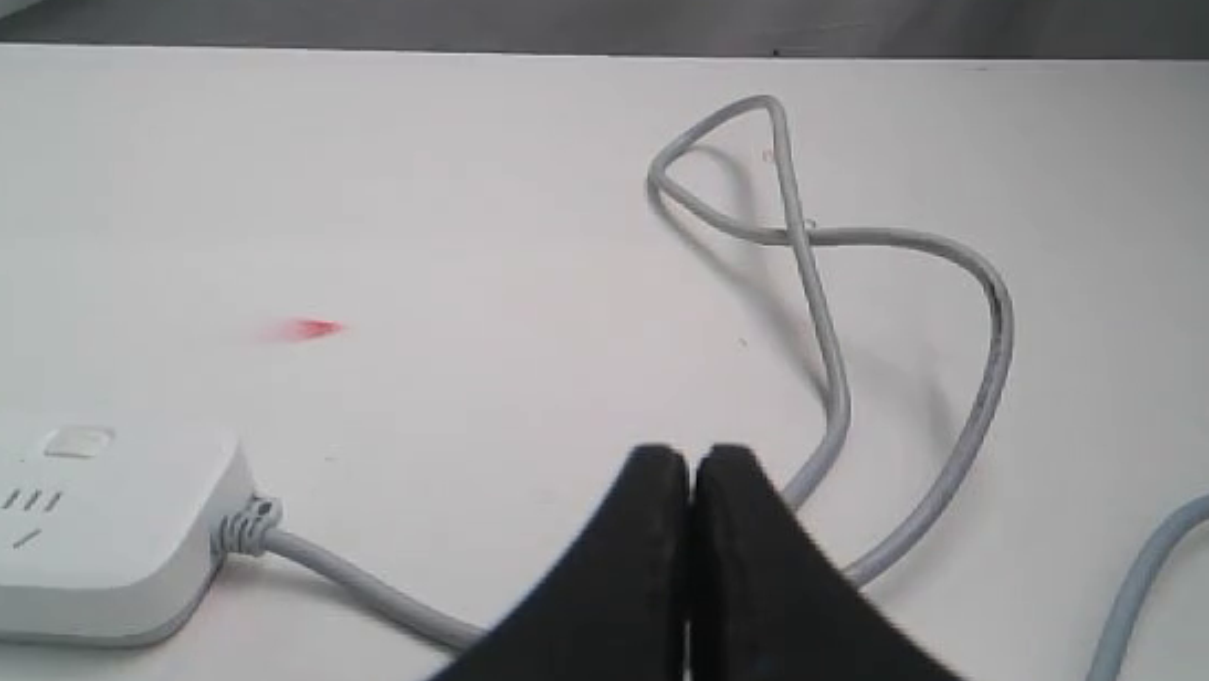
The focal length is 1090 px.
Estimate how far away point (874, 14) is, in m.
0.946
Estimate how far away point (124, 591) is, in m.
0.302
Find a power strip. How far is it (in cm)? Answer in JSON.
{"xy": [96, 514], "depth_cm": 31.8}
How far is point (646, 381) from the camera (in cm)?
41.7
